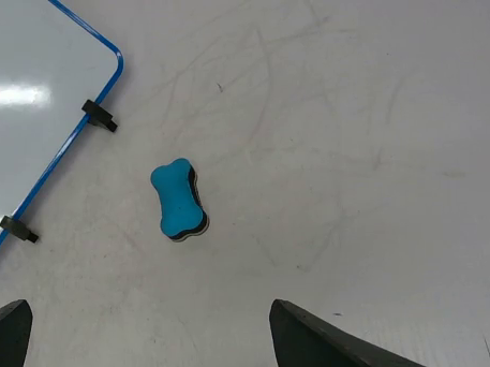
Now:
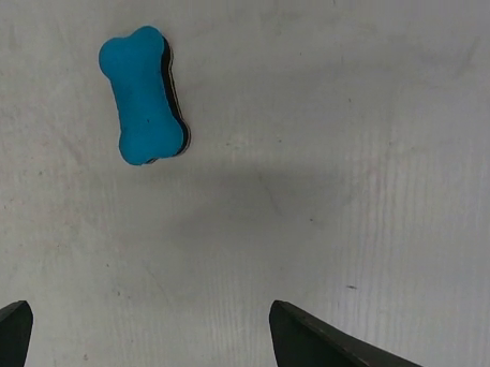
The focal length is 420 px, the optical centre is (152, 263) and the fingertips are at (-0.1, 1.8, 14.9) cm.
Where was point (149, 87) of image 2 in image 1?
[181, 189]
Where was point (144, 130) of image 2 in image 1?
[177, 213]
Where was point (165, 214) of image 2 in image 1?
[192, 274]
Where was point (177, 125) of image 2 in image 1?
[198, 208]
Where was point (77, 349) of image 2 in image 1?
out of view
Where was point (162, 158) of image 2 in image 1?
[189, 233]
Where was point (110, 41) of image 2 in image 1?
[158, 168]
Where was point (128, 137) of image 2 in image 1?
[166, 219]
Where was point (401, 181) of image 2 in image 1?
[356, 234]
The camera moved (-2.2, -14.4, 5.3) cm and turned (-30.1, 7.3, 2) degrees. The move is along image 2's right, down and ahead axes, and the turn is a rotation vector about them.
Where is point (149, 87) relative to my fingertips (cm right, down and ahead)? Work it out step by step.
Same point in image 1: (181, 189)
Lens distortion: small
With the camera's turn undone = (181, 189) rotated by (30.1, -7.3, -2) degrees = (119, -91)
Shift in y = -91 - 87 = -178 px
Pixels from centre = -91 - 263 = -354 px
Depth = (focal length * move down - pixels from centre * move ahead) / shift = (420 * (-14.4) - (-354) * 5.3) / (-178) = (-6048 - (-1876.2)) / (-178) = -4171.8 / (-178) = 23.4 cm
Right of the camera = (x - centre x) * depth / focal length = (149 - 152) * 23.4 / 420 = -0.2 cm
Down from the camera = (y - centre y) * depth / focal length = (87 - 263) * 23.4 / 420 = -9.8 cm
Offset = (right, down, depth) - fingertips = (-0.2, -9.8, 23.4) - (-0.1, 1.8, 14.9) = (-0.1, -11.6, 8.5) cm
If I closed now, would that point be between the fingertips? no
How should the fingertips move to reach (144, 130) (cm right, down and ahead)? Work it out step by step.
Same point in image 1: (177, 213)
Lens distortion: small
With the camera's turn undone = (177, 213) rotated by (30.1, -7.3, -2) degrees = (115, -53)
Shift in y = -53 - 130 = -183 px
Pixels from centre = -53 - 263 = -316 px
Depth = (focal length * move down - pixels from centre * move ahead) / shift = (420 * (-14.4) - (-316) * 5.3) / (-183) = (-6048 - (-1674.8)) / (-183) = -4373.2 / (-183) = 23.9 cm
Right of the camera = (x - centre x) * depth / focal length = (144 - 152) * 23.9 / 420 = -0.5 cm
Down from the camera = (y - centre y) * depth / focal length = (130 - 263) * 23.9 / 420 = -7.6 cm
Offset = (right, down, depth) - fingertips = (-0.5, -7.6, 23.9) - (-0.1, 1.8, 14.9) = (-0.4, -9.4, 9.0) cm
If I closed now, would that point be between the fingertips? no
